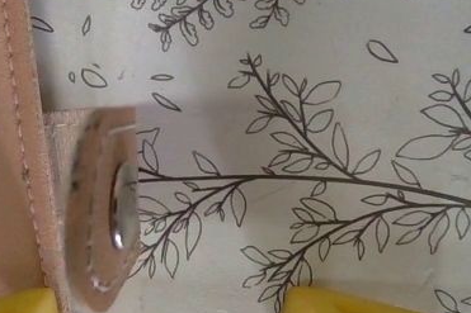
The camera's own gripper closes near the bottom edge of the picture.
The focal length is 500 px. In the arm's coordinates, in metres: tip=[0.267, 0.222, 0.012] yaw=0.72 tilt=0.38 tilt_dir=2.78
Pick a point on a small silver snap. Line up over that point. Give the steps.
Small silver snap: pixel (125, 226)
Going straight down, the gripper lands at: (177, 308)
Offset right in the image ≈ -0.009 m
Offset up in the image ≈ 0.017 m
Image right, in the arm's axes = (cos(yaw), sin(yaw)) = (cos(0.72), sin(0.72)) = (0.752, 0.659)
Image up, in the arm's axes = (-sin(yaw), cos(yaw)) = (-0.659, 0.752)
Move = offset right · image right + offset up · image up = -0.009 · (0.752, 0.659) + 0.017 · (-0.659, 0.752) = (-0.018, 0.007) m
Target = tip + move = (0.267, 0.222) + (-0.018, 0.007) = (0.249, 0.229) m
Length of the move = √((-0.018)² + 0.007²) = 0.019 m
Lined up already (within 0.02 m)? 0.019 < 0.02, so yes
